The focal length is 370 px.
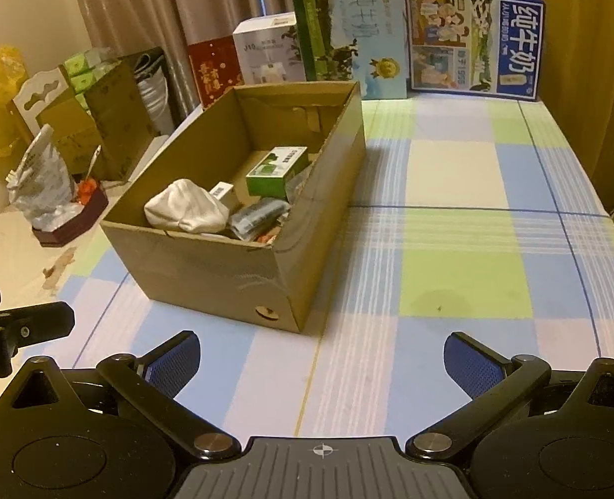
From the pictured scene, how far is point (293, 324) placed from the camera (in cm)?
36.7

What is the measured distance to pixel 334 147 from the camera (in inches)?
16.08

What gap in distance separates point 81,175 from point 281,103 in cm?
103.8

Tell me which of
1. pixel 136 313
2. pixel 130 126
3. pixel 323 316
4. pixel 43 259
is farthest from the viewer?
pixel 130 126

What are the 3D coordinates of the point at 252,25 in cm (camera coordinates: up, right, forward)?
(45.4, -11.5, 66.1)

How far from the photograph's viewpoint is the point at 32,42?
127.5 centimetres

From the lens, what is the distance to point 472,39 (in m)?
0.596

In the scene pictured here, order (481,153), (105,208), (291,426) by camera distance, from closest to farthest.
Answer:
(291,426) < (481,153) < (105,208)

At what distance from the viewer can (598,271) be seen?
0.354m

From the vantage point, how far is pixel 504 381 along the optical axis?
0.073 m

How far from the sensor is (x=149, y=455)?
51 millimetres

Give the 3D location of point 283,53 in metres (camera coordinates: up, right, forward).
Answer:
(0.389, -0.050, 0.673)

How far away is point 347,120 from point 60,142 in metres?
1.203

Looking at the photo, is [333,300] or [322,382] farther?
[333,300]

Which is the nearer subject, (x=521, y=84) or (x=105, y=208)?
(x=521, y=84)

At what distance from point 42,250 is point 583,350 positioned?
1.399 m

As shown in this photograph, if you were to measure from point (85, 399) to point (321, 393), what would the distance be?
0.282 meters

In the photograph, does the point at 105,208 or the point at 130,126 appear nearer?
the point at 105,208

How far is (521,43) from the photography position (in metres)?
0.563

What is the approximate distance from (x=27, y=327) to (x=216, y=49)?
0.718 meters

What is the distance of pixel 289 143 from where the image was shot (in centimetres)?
61.1

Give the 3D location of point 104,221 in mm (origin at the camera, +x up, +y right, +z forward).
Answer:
(30, -217, 360)

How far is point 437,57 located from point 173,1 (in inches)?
54.43
